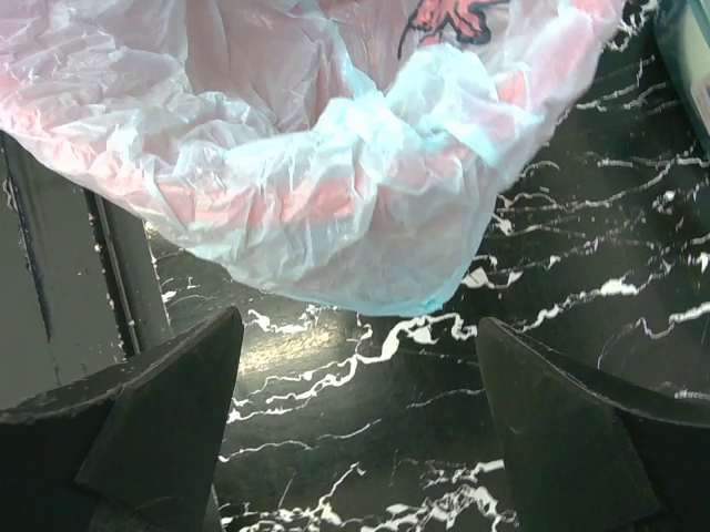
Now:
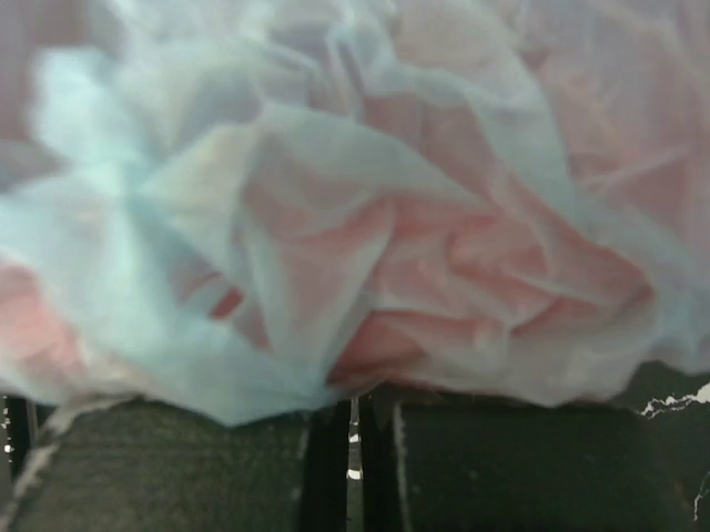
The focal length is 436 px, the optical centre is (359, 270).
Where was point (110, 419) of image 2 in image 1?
on the gripper
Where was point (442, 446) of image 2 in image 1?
on the gripper
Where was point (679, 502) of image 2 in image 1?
on the gripper
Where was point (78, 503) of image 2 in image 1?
on the gripper
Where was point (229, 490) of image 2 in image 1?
on the gripper
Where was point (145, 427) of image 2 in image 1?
on the gripper
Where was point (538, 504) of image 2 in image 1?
on the gripper
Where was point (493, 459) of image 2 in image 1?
on the gripper
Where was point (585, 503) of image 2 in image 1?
on the gripper
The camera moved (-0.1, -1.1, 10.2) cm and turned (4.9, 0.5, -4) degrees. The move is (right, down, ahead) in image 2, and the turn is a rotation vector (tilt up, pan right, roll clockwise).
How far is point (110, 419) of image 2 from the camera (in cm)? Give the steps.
Same point in image 1: it moves with the camera, so can't triangulate
Estimated depth ≈ 3.4 cm
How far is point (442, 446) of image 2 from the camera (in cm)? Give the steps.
Same point in image 1: it moves with the camera, so can't triangulate
Estimated depth ≈ 3.3 cm
